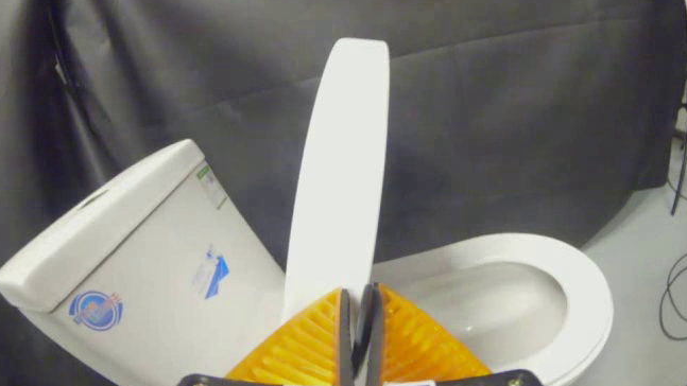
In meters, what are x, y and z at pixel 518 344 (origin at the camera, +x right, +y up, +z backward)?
(0.245, -0.257, -0.411)

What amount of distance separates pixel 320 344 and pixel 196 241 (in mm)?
325

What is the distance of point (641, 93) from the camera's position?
0.573m

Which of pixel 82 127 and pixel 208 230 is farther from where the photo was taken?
pixel 82 127

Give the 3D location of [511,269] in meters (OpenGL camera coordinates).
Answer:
(0.229, -0.127, -0.433)

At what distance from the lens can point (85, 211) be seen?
28.5 centimetres

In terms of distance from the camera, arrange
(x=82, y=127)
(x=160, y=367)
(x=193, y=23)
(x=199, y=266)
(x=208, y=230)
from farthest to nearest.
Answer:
(x=193, y=23) > (x=82, y=127) > (x=208, y=230) > (x=199, y=266) > (x=160, y=367)

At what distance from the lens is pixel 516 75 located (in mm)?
601

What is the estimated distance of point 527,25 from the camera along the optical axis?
1.776 ft

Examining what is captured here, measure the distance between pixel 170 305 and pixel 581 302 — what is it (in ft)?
1.499

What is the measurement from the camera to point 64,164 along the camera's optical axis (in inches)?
19.41

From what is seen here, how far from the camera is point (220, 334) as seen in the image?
14.27 inches

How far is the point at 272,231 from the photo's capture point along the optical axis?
85.5 cm

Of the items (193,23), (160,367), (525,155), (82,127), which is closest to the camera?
(160,367)

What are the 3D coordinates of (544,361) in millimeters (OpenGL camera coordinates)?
(221, -227, -302)

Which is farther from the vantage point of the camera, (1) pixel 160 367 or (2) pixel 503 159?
(2) pixel 503 159

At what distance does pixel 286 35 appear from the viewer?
1.974ft

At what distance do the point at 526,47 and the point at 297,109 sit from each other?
0.490m

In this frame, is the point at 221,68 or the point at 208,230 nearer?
the point at 208,230

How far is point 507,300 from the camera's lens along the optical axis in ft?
1.506

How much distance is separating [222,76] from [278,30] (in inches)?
6.36

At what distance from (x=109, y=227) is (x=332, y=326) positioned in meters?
0.256

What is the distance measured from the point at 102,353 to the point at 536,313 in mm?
511
